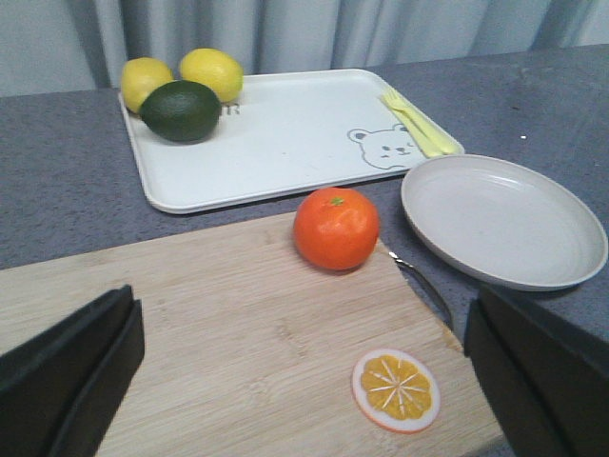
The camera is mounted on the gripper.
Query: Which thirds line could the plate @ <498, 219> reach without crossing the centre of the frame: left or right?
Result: right
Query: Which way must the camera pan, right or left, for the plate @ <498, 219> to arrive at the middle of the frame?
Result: right
